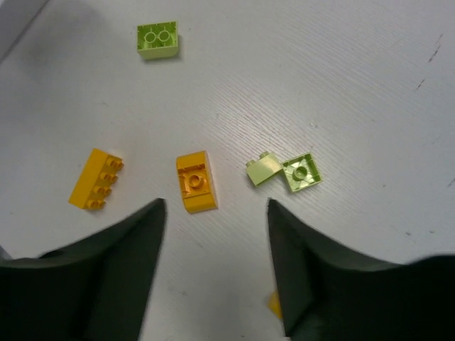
Edge to edge, how wide is the lime green brick at (157, 38)? (Unit: meters)
0.049
Find the depth of the lime green brick at (157, 38). (Unit: meters)
0.314
